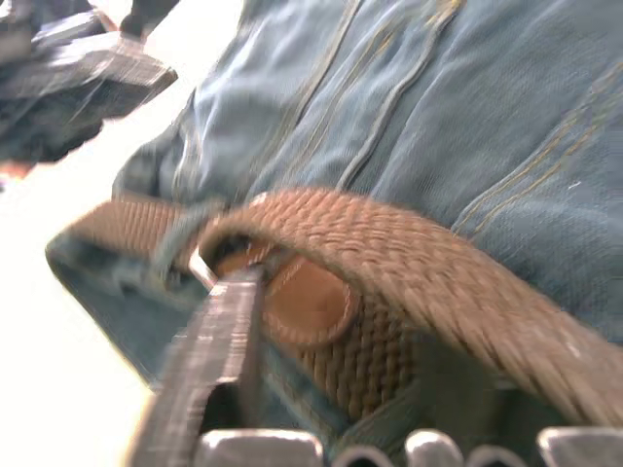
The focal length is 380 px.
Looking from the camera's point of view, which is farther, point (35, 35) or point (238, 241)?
point (35, 35)

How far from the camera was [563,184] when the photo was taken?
0.11 metres

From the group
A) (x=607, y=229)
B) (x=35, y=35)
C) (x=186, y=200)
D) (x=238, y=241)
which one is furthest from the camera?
(x=186, y=200)

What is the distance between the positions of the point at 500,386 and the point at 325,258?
0.131 ft

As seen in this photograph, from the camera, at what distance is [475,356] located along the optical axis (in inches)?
2.63

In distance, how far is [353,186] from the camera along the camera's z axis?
0.15 meters

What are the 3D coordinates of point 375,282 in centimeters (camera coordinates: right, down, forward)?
(1.2, 1.0, 7.3)

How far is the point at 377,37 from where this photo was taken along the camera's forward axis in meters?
0.20

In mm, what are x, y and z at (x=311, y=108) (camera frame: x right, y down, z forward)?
(0, -66, 201)

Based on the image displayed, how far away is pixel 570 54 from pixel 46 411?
285 mm

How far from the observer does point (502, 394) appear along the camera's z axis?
0.211 ft

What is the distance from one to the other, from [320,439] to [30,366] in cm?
22.4

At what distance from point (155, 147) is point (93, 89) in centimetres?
9.3

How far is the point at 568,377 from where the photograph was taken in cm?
6.1

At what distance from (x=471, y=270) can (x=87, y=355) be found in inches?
8.41

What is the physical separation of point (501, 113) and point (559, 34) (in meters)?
0.04

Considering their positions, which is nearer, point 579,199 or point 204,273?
point 579,199

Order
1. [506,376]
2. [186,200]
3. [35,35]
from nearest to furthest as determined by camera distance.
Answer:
[506,376]
[35,35]
[186,200]

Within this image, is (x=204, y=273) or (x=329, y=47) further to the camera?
(x=329, y=47)

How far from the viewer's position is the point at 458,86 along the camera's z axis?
0.14 metres

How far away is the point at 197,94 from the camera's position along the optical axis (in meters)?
0.30

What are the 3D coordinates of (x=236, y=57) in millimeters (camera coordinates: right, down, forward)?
(-60, -140, 302)

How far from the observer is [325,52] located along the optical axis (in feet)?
0.74
